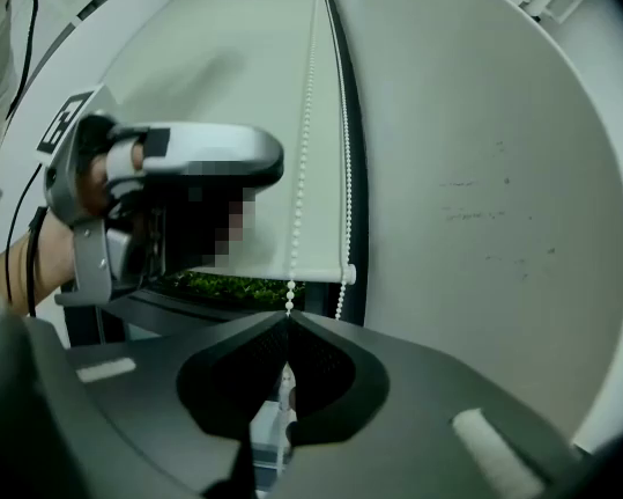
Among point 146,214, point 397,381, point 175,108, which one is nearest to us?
point 397,381

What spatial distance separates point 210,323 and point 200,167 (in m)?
0.285

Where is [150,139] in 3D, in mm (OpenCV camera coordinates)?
(-85, -57, 59)

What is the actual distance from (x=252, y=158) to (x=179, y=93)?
10.72 inches

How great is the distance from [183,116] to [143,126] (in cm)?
18.9

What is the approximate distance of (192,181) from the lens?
8.1 cm

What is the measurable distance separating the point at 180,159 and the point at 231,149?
0.092 feet

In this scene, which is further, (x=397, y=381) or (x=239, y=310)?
(x=239, y=310)

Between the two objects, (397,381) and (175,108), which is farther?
(175,108)

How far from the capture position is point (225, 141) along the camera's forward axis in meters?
0.079

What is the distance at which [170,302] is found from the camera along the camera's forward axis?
25.3 cm

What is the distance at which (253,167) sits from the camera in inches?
3.57

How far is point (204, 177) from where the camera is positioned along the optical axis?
3.23 inches

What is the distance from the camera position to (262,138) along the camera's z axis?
8.8 centimetres

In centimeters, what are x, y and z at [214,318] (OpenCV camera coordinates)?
(-16.3, 12.3, 26.6)

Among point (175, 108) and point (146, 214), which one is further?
point (175, 108)

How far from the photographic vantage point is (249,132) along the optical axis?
83mm

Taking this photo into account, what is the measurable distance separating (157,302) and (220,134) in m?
0.336

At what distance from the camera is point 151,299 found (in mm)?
250

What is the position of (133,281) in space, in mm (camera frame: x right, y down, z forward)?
(-118, 26, 84)

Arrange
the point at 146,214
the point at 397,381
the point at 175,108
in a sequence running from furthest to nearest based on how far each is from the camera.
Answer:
the point at 175,108, the point at 146,214, the point at 397,381

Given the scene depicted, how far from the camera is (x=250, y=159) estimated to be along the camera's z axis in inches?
3.43

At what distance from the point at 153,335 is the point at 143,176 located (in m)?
0.373
